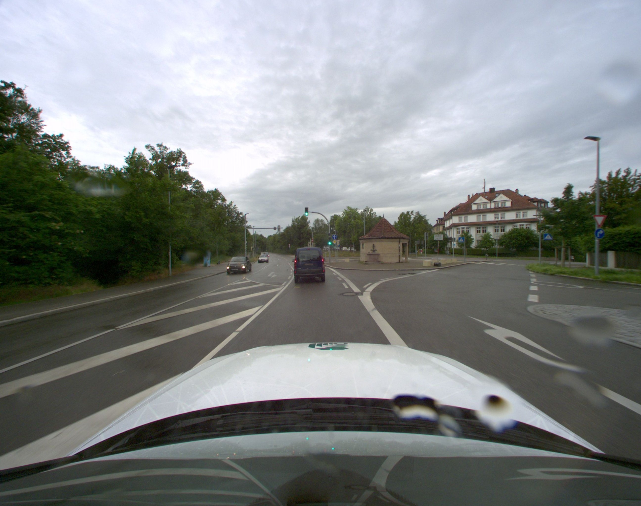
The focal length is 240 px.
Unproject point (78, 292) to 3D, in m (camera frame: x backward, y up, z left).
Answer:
(-10.69, -1.80, 11.01)

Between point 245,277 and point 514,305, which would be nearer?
point 514,305

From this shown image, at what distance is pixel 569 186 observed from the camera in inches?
722

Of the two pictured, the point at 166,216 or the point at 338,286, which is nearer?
the point at 338,286

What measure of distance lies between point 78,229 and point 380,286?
14.6 metres

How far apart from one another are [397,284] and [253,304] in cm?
664

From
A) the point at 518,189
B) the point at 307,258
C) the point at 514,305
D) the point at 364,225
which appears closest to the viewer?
the point at 514,305

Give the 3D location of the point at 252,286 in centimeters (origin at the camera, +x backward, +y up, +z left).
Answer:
(-1168, -168, 353)

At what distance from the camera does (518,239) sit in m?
52.6

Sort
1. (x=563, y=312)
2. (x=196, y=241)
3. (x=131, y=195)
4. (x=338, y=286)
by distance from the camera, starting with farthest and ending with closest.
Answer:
(x=196, y=241)
(x=131, y=195)
(x=338, y=286)
(x=563, y=312)

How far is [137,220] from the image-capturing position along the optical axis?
47.4 ft

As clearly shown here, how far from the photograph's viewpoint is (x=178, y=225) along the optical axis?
1578 centimetres

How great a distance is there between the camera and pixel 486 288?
33.1ft

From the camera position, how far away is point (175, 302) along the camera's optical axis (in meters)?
8.13

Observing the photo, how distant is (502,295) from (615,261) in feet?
65.6

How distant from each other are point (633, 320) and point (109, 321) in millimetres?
12550

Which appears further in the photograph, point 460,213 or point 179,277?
point 460,213

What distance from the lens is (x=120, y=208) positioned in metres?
16.4

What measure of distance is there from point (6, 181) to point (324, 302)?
13.3 metres

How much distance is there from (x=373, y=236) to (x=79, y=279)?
21.8 meters

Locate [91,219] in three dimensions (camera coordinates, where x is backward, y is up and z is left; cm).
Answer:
(-1365, 178, 1328)

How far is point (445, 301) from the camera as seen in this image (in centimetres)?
753

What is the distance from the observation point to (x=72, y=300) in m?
8.70
